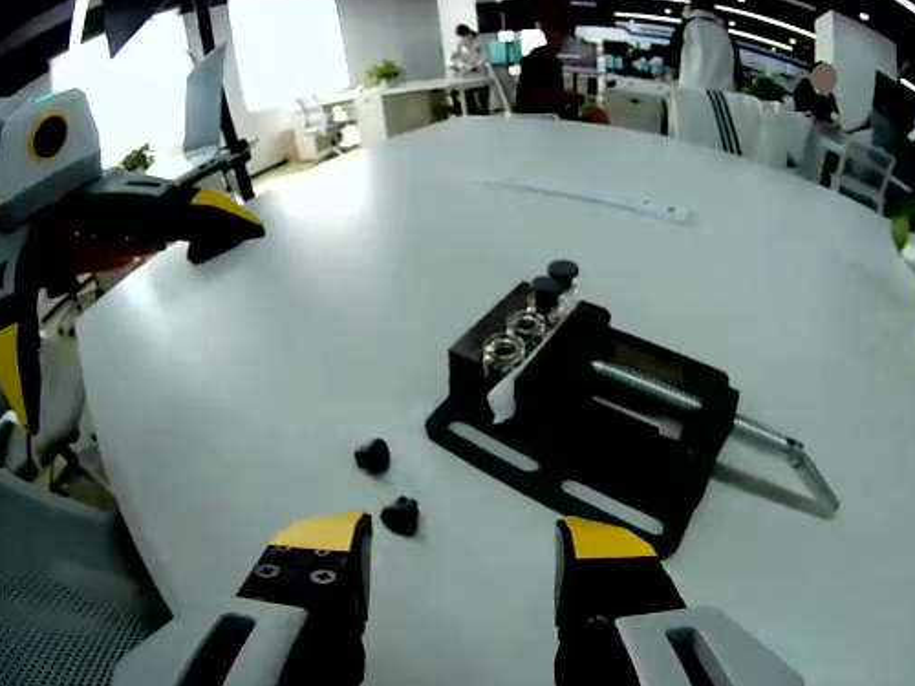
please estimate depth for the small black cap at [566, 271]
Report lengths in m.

~0.213 meters.

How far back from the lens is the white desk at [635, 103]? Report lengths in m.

~2.125 meters.

